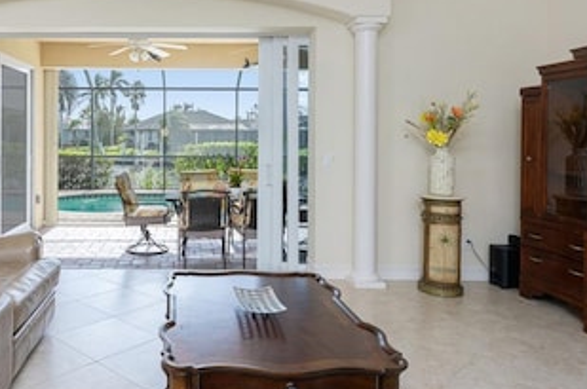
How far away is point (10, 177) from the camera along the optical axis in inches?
212

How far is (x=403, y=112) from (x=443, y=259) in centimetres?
136

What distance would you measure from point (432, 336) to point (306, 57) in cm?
274

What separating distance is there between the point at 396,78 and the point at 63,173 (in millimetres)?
7138

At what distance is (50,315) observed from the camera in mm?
3148

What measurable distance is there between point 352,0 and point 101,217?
19.3ft

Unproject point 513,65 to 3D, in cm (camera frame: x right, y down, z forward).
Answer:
(198, -126, 496)

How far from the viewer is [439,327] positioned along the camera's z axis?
154 inches

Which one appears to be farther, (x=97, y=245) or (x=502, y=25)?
(x=97, y=245)

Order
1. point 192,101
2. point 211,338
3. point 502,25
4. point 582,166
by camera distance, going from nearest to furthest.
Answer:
point 211,338, point 582,166, point 502,25, point 192,101

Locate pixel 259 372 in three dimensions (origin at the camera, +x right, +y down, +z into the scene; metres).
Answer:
(-0.17, 0.69, 2.00)

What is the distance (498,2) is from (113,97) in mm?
6893

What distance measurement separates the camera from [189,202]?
4.98 meters

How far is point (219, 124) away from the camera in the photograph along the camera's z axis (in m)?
9.64

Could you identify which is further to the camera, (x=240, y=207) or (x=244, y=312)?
(x=240, y=207)

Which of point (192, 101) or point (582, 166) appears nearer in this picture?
point (582, 166)

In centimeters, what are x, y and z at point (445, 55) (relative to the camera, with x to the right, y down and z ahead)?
(136, -135, 481)

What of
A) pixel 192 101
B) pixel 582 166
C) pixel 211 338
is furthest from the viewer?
pixel 192 101

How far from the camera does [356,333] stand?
2.46m

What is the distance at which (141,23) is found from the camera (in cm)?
415

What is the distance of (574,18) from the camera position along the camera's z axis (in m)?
4.73

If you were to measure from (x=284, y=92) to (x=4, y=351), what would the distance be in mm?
3429

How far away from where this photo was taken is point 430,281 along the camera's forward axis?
4.69m
